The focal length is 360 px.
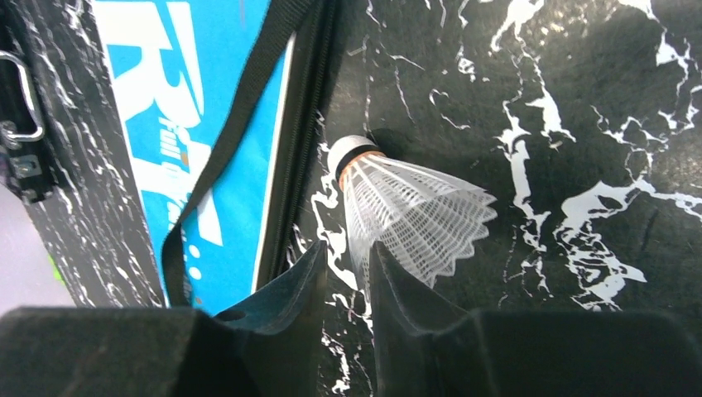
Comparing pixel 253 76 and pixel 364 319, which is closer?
pixel 253 76

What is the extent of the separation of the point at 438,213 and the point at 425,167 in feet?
0.12

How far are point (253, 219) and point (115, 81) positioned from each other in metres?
0.16

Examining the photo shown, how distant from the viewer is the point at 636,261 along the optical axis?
137 millimetres

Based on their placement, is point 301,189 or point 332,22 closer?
point 332,22

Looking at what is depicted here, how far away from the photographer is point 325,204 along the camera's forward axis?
220mm

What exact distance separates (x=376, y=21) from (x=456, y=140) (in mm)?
65

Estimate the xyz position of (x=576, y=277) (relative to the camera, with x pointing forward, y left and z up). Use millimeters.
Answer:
(152, -96, -32)

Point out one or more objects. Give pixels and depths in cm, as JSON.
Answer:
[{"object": "strap", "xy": [248, 107], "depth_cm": 20.5}, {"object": "shuttlecock", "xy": [410, 211], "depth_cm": 14.3}]

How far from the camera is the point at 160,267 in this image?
13.13 inches

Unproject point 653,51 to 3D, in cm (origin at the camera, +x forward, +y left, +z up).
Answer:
(11.4, -9.7, 4.9)

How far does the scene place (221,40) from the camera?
207 millimetres

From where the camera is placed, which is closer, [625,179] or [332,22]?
[625,179]

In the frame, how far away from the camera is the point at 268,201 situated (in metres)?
0.23

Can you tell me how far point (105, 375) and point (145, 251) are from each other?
0.43 m

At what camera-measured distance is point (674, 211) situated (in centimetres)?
12.5

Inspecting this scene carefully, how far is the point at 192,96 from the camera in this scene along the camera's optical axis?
241mm

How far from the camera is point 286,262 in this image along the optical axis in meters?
0.26
